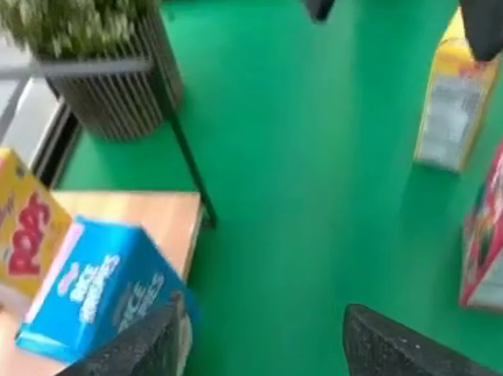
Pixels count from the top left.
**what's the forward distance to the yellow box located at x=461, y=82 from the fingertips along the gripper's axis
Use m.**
Approx. 0.235 m.

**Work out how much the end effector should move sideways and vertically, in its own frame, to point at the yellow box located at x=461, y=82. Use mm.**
To center the yellow box located at x=461, y=82 on the tool axis, the gripper moves 159 mm to the right and 58 mm up.

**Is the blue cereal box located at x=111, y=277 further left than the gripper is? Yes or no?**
yes

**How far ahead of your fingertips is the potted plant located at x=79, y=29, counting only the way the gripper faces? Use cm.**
Something like 30.1 cm.

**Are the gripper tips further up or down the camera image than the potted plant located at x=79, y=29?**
In the camera image, the gripper tips appear further down.

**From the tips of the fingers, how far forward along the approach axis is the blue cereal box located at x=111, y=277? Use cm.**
Around 9.5 cm to go.

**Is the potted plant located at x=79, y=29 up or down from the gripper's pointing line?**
For pointing at the potted plant located at x=79, y=29, the required vertical shift in the gripper's frame is up.

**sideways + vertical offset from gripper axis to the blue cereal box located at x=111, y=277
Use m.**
It's 0.063 m to the left and 0.030 m down.

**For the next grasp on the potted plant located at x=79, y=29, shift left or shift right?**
left

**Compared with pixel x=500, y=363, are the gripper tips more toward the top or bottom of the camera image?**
The gripper tips are nearer the top of the camera image than pixel x=500, y=363.

